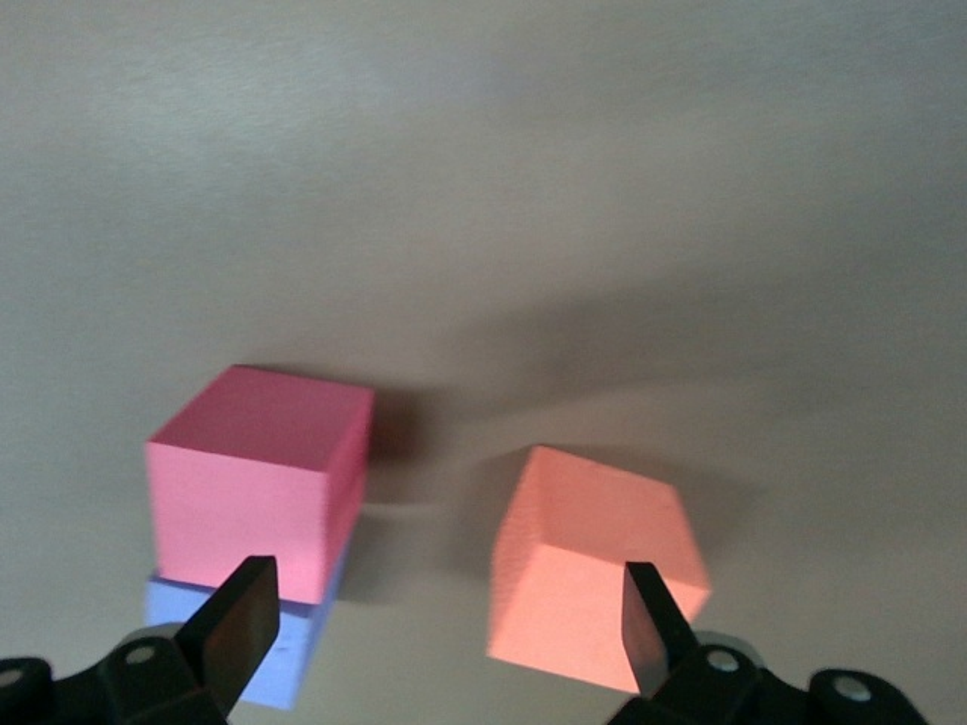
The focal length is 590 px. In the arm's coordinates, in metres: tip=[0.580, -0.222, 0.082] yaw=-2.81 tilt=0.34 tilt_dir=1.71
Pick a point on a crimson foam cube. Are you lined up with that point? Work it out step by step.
Crimson foam cube: pixel (257, 472)
Where the gripper would land: (476, 430)
Offset right in the image ≈ -0.066 m
Offset up in the image ≈ 0.017 m (measured in the arm's xy plane; from this camera angle, the point appears below the landing spot)
Image right, in the arm's axes = (cos(yaw), sin(yaw)) = (cos(-2.81), sin(-2.81)) = (-0.946, -0.326)
Image up, in the arm's axes = (-sin(yaw), cos(yaw)) = (0.326, -0.946)
Move = offset right × image right + offset up × image up = -0.066 × (-0.946, -0.326) + 0.017 × (0.326, -0.946) = (0.068, 0.005) m
New position = tip + move = (0.580, -0.222) + (0.068, 0.005) = (0.648, -0.217) m
Distance to move = √(0.068² + 0.005²) = 0.068 m
Lined up (within 0.02 m)? 0.068 ≥ 0.02, so no
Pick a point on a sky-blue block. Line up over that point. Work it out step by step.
Sky-blue block: pixel (169, 600)
Where the gripper would land: (476, 430)
Offset right in the image ≈ -0.112 m
Offset up in the image ≈ -0.042 m
Image right, in the arm's axes = (cos(yaw), sin(yaw)) = (cos(-2.81), sin(-2.81)) = (-0.946, -0.326)
Image up, in the arm's axes = (-sin(yaw), cos(yaw)) = (0.326, -0.946)
Move = offset right × image right + offset up × image up = -0.112 × (-0.946, -0.326) + (-0.042) × (0.326, -0.946) = (0.092, 0.076) m
New position = tip + move = (0.580, -0.222) + (0.092, 0.076) = (0.672, -0.146) m
Distance to move = √(0.092² + 0.076²) = 0.119 m
Lined up before the move (within 0.02 m)? 0.119 ≥ 0.02, so no
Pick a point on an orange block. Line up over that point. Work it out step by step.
Orange block: pixel (582, 517)
Where the gripper would land: (476, 430)
Offset right in the image ≈ 0.041 m
Offset up in the image ≈ -0.013 m
Image right, in the arm's axes = (cos(yaw), sin(yaw)) = (cos(-2.81), sin(-2.81)) = (-0.946, -0.326)
Image up, in the arm's axes = (-sin(yaw), cos(yaw)) = (0.326, -0.946)
Move = offset right × image right + offset up × image up = 0.041 × (-0.946, -0.326) + (-0.013) × (0.326, -0.946) = (-0.043, -0.001) m
New position = tip + move = (0.580, -0.222) + (-0.043, -0.001) = (0.537, -0.223) m
Distance to move = √((-0.043)² + (-0.001)²) = 0.043 m
Lined up before the move (within 0.02 m)? 0.043 ≥ 0.02, so no
